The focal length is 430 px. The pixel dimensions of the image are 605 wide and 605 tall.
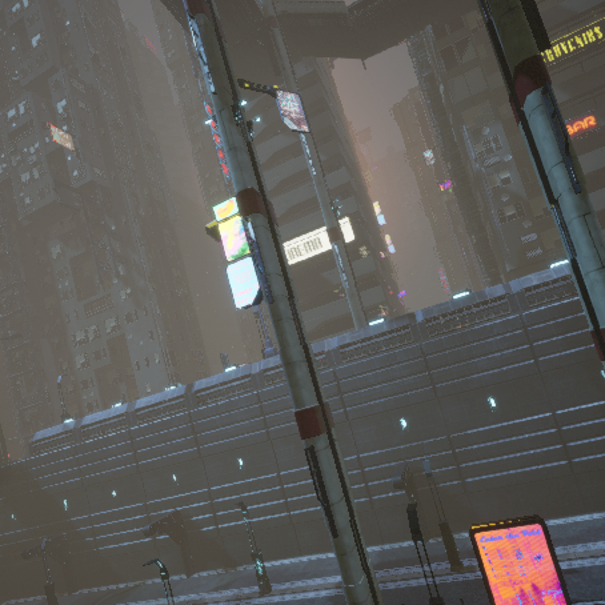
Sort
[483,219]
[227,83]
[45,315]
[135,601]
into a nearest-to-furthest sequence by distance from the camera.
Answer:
[227,83], [135,601], [483,219], [45,315]

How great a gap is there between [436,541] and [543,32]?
25.4m

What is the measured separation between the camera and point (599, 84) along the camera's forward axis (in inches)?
1340

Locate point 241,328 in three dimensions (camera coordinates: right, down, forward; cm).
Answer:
(-1059, 504, 7523)

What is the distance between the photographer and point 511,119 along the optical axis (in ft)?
127

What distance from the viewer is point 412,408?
26716 millimetres

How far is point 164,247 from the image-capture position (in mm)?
59597

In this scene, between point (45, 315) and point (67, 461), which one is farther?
point (45, 315)

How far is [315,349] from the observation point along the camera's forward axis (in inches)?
1179

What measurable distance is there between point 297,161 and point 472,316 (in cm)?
2561

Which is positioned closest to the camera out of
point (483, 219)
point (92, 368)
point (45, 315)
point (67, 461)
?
point (67, 461)

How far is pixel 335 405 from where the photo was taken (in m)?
28.3

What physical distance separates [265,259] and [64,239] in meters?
50.9

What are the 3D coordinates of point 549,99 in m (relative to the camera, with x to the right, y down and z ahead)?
(7.90, -6.36, 14.29)

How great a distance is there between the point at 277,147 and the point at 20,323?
41.4 m

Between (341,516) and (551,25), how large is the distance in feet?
132

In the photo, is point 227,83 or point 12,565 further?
point 12,565

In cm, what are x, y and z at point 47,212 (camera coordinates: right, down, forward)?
(-3268, -1109, 5696)

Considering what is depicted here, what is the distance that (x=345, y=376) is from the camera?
28.2 meters

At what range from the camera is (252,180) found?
18070 millimetres

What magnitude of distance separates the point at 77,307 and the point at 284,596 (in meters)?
46.2

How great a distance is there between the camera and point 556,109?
1349 centimetres

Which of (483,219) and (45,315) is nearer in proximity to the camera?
(483,219)
